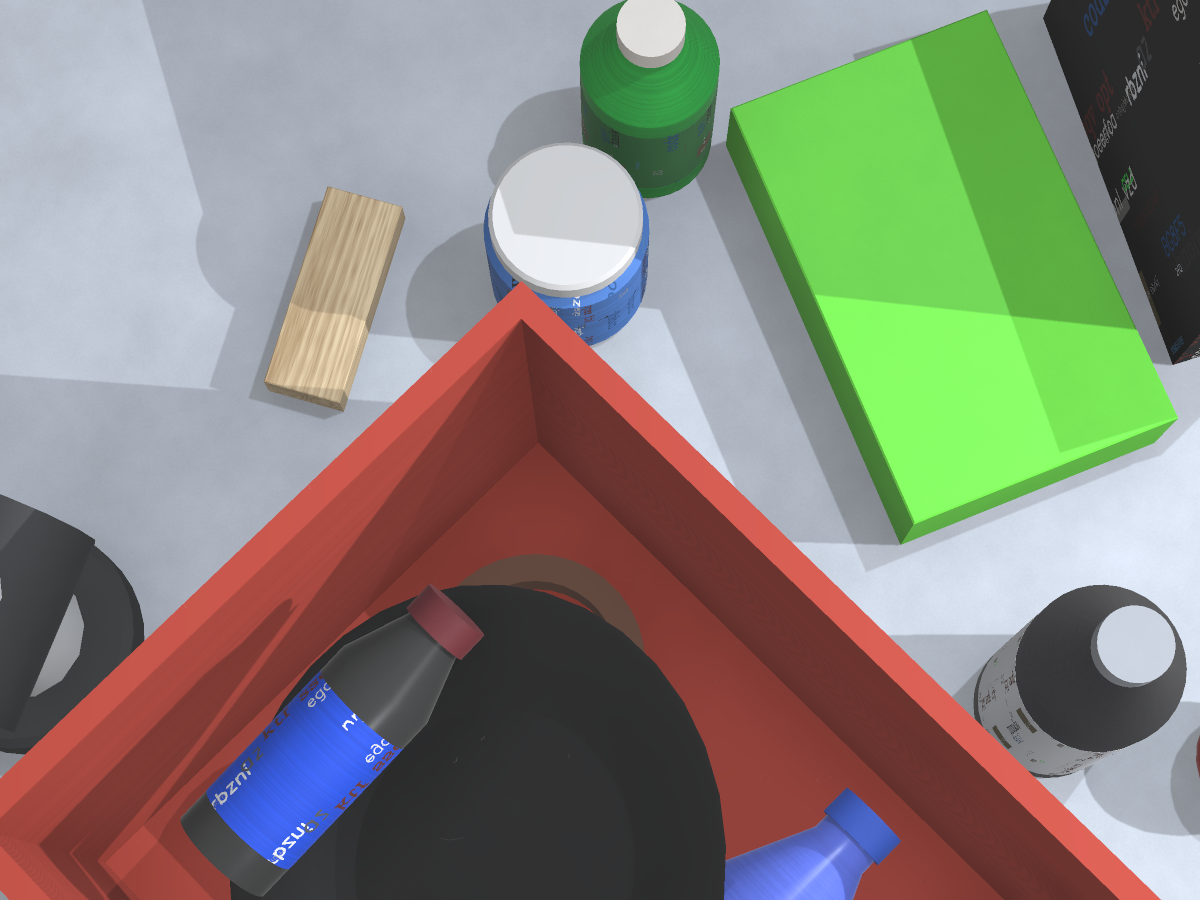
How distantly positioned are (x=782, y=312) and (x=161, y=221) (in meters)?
0.304

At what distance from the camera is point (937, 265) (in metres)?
1.127

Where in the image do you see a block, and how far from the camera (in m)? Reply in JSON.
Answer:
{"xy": [335, 299], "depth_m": 1.160}

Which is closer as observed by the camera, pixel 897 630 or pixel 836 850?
pixel 836 850

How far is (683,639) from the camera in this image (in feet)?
3.741

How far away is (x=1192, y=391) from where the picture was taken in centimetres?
116.8

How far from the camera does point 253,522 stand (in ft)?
3.795

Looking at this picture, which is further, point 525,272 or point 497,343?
point 525,272

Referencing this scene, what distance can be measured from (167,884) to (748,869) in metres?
0.305

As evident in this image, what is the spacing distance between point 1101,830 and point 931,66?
363 mm

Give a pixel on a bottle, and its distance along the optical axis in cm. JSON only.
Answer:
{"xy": [329, 744], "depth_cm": 94.7}

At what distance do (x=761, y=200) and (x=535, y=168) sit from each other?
124 mm

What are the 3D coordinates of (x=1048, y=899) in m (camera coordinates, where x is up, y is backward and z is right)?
(-0.187, -1.020, 0.187)

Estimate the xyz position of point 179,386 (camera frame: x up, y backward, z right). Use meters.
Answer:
(0.030, -1.171, -0.201)

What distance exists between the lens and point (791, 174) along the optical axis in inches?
44.78

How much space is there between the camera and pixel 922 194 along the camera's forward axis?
1.135 meters

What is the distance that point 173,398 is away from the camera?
1.170 metres

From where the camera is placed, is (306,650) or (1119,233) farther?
(1119,233)

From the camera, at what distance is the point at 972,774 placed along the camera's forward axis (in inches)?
36.96
